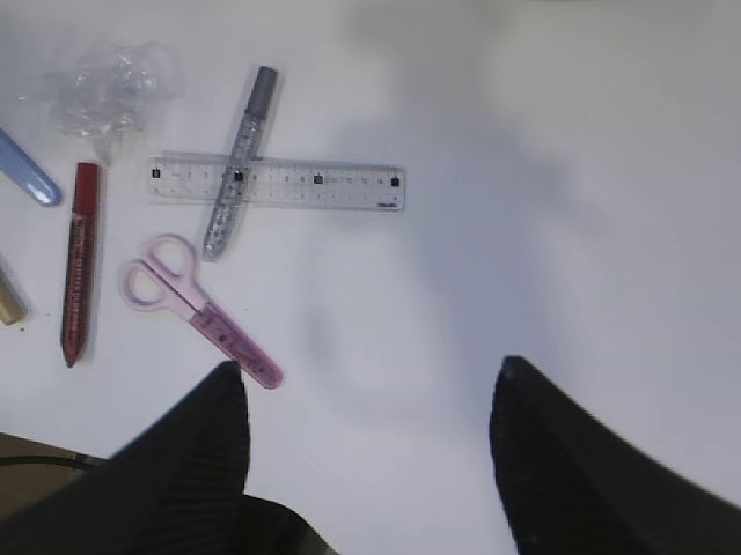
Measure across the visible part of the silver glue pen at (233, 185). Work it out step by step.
Physical size ≈ 13.0 cm
Edge pixels: (210, 260), (271, 68)
Size in pixels = √((271 − 210)² + (260 − 68)²) = 201 px
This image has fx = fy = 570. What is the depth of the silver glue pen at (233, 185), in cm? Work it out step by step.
Depth = focal length × physical size / size in pixels = 570 × 13.0 / 201 = 36.9 cm
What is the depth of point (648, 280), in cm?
36.1
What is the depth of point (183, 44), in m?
0.38
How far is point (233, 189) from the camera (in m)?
0.36
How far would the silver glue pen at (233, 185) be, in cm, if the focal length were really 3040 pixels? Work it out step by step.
Depth = focal length × physical size / size in pixels = 3040 × 13.0 / 201 = 196.6 cm
